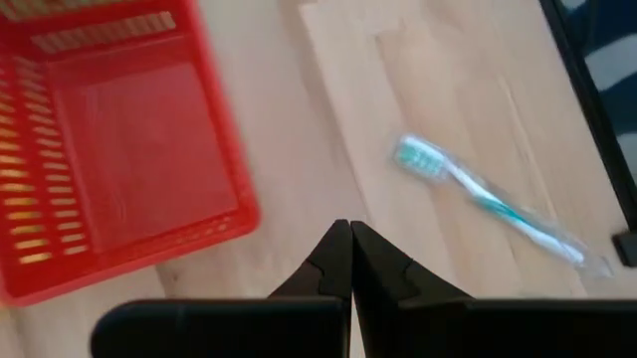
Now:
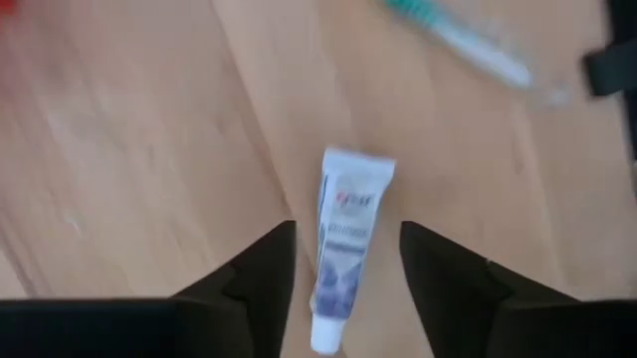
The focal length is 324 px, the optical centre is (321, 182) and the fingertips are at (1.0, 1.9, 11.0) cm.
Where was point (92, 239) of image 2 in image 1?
out of view
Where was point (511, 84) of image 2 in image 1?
[572, 264]
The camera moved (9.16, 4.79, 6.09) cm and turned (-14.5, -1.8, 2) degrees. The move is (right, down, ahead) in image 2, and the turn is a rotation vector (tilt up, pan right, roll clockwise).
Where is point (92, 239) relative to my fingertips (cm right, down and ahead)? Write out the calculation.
Same point in image 1: out of view, so can't triangulate
Estimated depth ≈ 16.1 cm
Right of the camera ≈ -11.6 cm
Down from the camera ≈ 2.8 cm
From the fingertips = (right, down, depth) - fingertips = (-11.6, 2.8, 16.1) - (1.0, 1.9, 11.0) = (-12.6, 0.9, 5.1) cm
If I closed now, would that point be between the fingertips? no
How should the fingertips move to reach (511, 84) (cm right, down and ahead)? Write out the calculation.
Same point in image 1: (572, 264)
Lens distortion: small
With the camera's turn undone = (572, 264) rotated by (14.5, 1.8, -2) degrees = (583, 172)
Disparity in y = 172 - 84 = 88 px
Pixels from centre = 172 - 182 = -10 px
Depth = (focal length · move down - pixels from centre · move ahead) / disparity = (324 · 4.79 - (-10) · 6.09) / 88 = (1551.96 - (-60.9)) / 88 = 1612.86 / 88 = 18.3 cm
Right of the camera ≈ 10.9 cm
Down from the camera ≈ -5.7 cm
From the fingertips = (right, down, depth) - fingertips = (10.9, -5.7, 18.3) - (1.0, 1.9, 11.0) = (9.9, -7.6, 7.3) cm
If I closed now, would that point be between the fingertips? no
